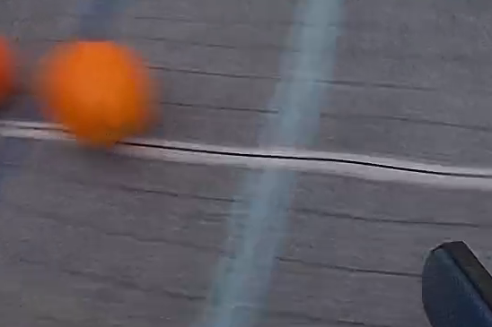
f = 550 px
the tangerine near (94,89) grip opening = 0.042 m
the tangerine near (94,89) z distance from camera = 0.188 m
